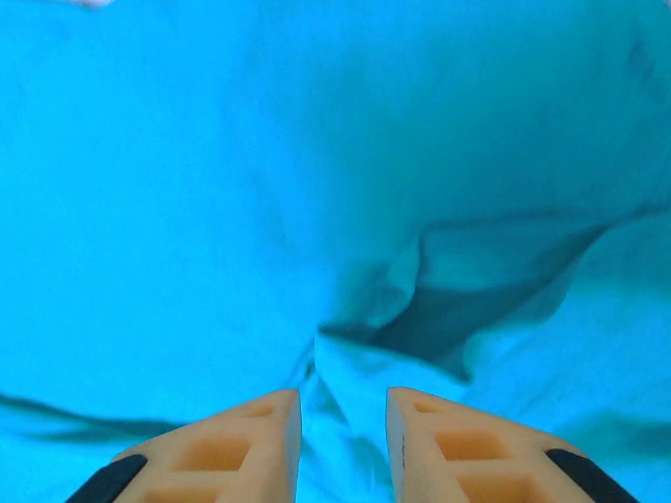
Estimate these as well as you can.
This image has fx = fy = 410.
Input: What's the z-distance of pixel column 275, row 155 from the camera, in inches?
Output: 7.4 in
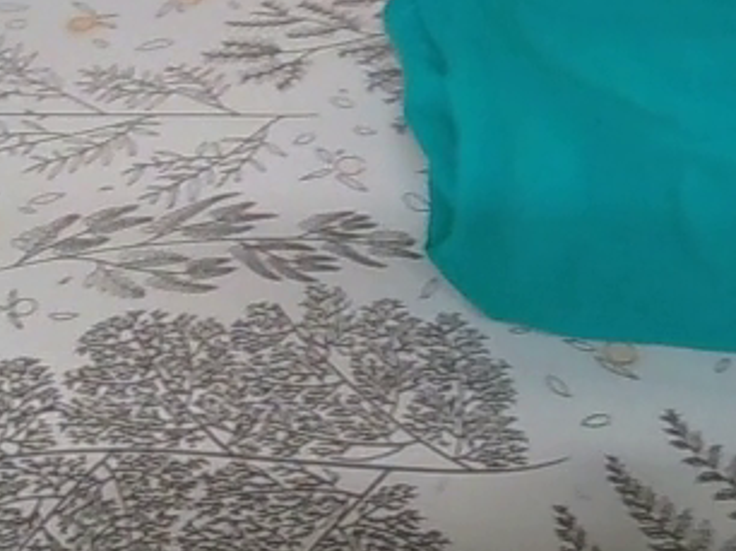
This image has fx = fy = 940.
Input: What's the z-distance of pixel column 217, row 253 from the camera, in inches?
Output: 9.8 in
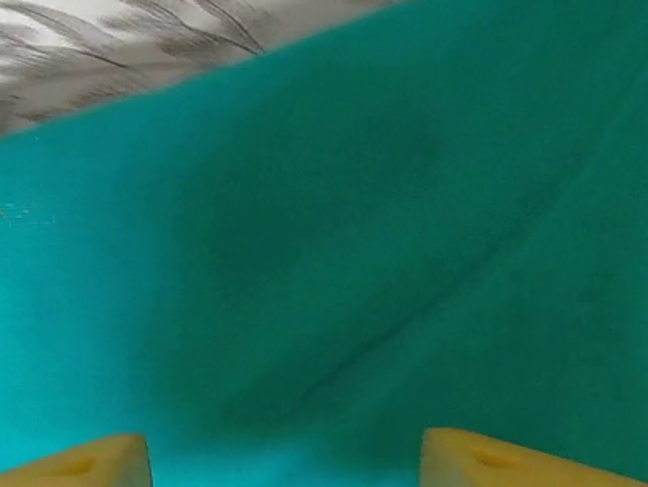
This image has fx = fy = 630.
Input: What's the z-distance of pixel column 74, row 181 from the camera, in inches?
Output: 5.0 in
